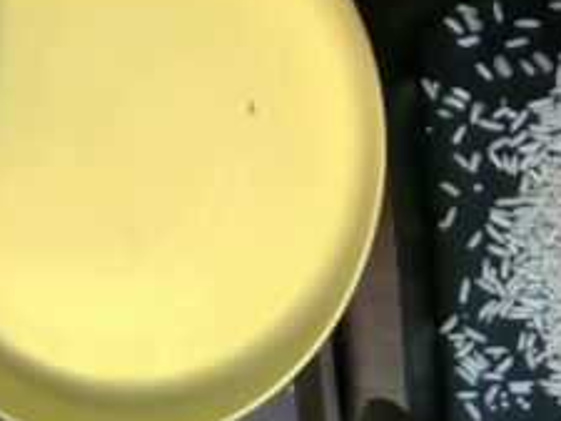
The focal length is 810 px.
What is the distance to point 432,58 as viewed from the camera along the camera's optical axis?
0.835ft

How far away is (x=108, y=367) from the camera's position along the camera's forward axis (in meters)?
0.271

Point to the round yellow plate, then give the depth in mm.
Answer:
(135, 138), 266 mm

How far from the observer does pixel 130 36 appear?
26.5 cm

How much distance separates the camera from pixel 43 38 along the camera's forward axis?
0.269m

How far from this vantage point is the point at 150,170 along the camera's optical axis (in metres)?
0.266

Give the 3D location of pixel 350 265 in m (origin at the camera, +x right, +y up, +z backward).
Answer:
(0.019, -0.016, -0.246)

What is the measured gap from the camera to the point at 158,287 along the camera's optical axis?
26.7 centimetres

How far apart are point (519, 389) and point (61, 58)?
0.175 m

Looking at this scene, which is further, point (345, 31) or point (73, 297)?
point (73, 297)

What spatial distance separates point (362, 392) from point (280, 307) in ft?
0.117

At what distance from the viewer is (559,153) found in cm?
24.9

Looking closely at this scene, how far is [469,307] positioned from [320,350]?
0.045 m

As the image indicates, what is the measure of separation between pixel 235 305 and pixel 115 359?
0.152 feet

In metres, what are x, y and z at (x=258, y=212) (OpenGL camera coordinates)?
(-0.008, -0.001, -0.260)

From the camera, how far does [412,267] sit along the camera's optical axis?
259 millimetres
